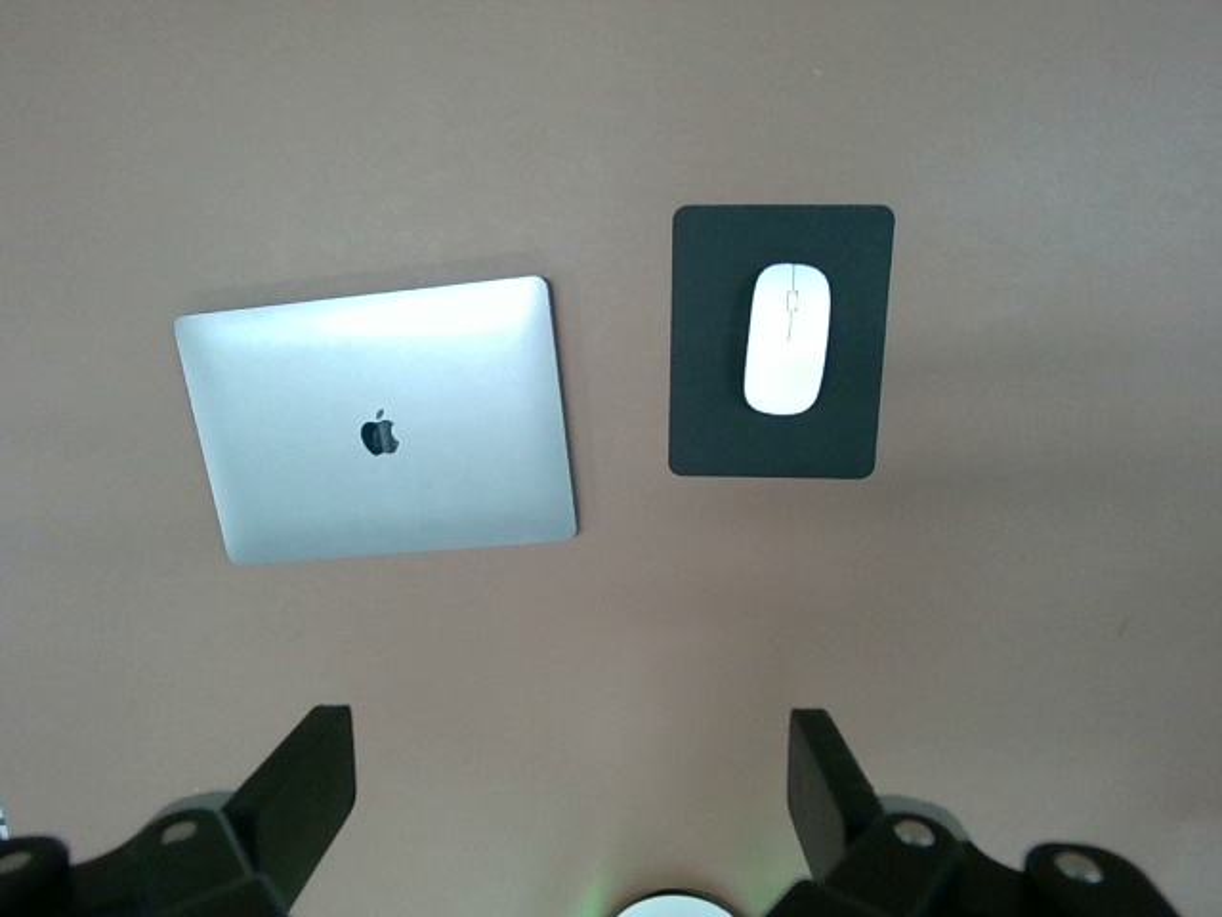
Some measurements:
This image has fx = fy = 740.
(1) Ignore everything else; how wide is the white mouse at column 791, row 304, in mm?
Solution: 57
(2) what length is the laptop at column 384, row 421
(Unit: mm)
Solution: 305
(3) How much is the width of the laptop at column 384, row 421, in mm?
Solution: 212
